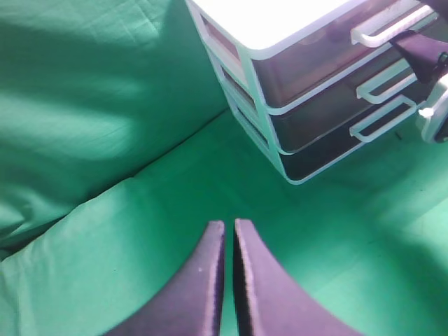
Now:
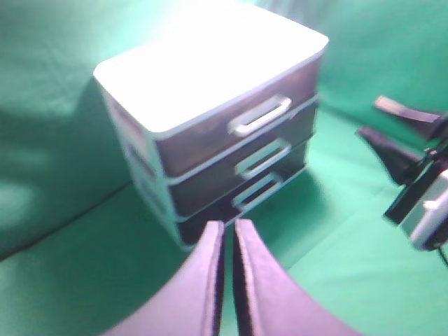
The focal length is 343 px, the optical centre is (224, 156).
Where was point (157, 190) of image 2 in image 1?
[257, 118]
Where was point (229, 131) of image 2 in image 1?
[354, 41]
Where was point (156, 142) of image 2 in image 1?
[255, 62]
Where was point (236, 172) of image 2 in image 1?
[358, 96]
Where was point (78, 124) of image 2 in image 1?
[167, 45]
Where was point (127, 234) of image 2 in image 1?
[226, 165]
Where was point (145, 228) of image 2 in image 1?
[245, 159]
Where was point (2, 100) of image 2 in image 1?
[86, 23]
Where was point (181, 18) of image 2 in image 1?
out of view
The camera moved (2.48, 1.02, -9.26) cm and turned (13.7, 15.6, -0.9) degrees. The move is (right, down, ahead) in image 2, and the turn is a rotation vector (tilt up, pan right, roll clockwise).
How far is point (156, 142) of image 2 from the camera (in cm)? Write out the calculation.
In image 1: (255, 62)
Lens distortion: small
Without the rotation = (255, 62) rotated by (-13.7, -15.6, 0.9) degrees = (162, 146)
Shift in x = 162 − 156 = 6 px, too small to triangulate
Depth by eye ≈ 48.0 cm
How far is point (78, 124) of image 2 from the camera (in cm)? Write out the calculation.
In image 1: (167, 45)
Lens distortion: small
Without the rotation = (167, 45) rotated by (-13.7, -15.6, 0.9) degrees = (70, 124)
Shift in x = 70 − 78 = -8 px, too small to triangulate
Depth by eye ≈ 64.4 cm
